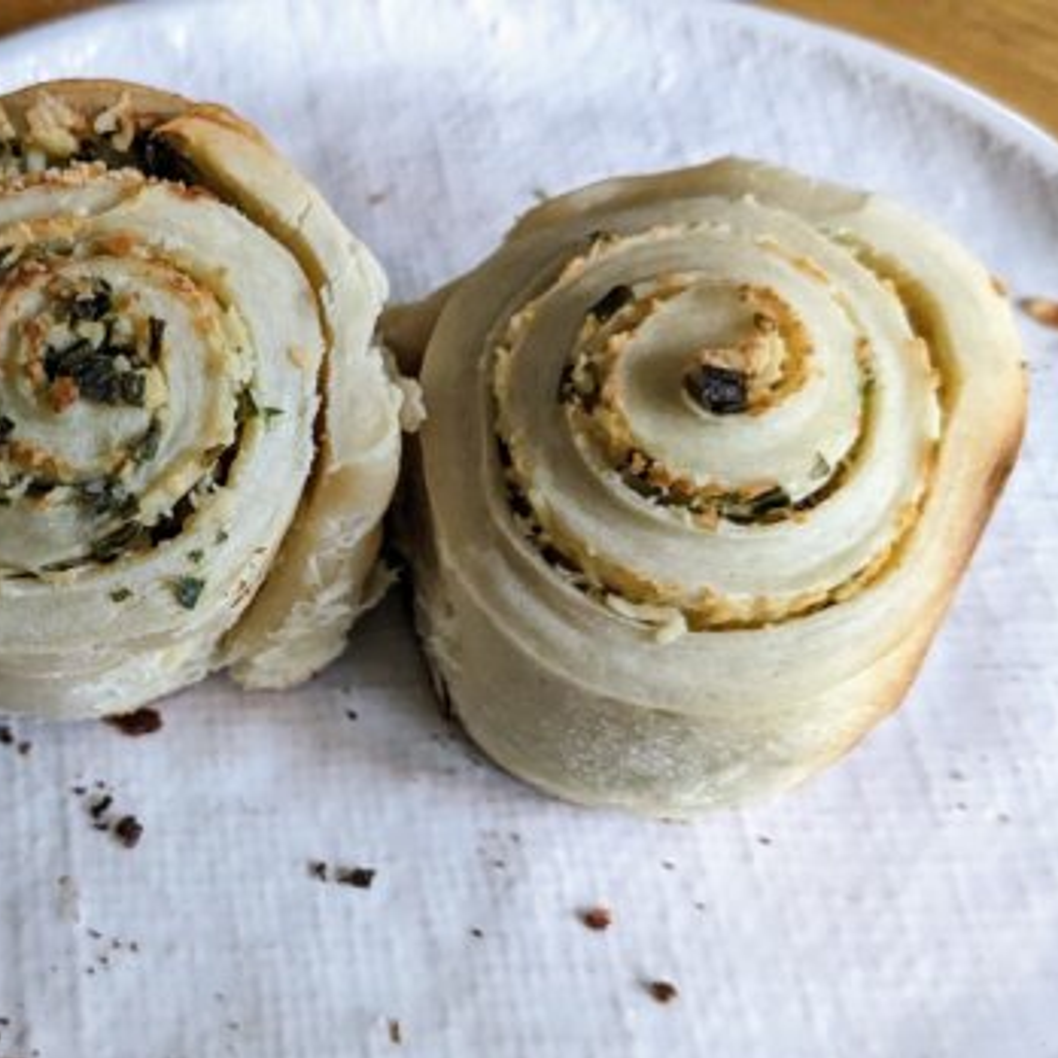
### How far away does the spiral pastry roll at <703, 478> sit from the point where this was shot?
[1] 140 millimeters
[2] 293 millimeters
[2]

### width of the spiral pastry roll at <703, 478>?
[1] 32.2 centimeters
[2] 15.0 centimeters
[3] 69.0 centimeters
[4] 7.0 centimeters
[4]

